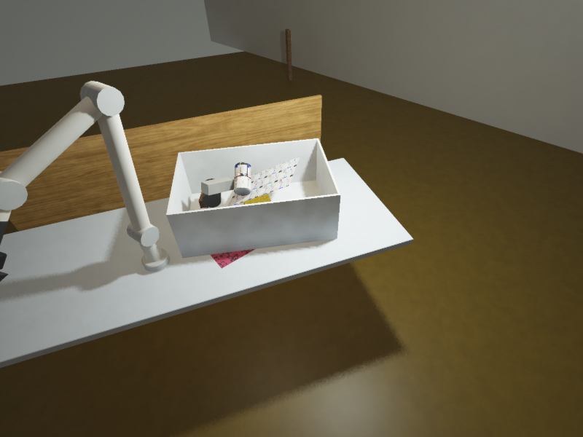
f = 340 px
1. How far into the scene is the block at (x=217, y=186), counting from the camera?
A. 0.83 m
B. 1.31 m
B. 1.31 m
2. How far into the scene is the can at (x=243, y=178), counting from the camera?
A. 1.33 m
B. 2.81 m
A. 1.33 m
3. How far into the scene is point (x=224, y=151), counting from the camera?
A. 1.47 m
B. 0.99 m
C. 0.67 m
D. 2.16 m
A. 1.47 m
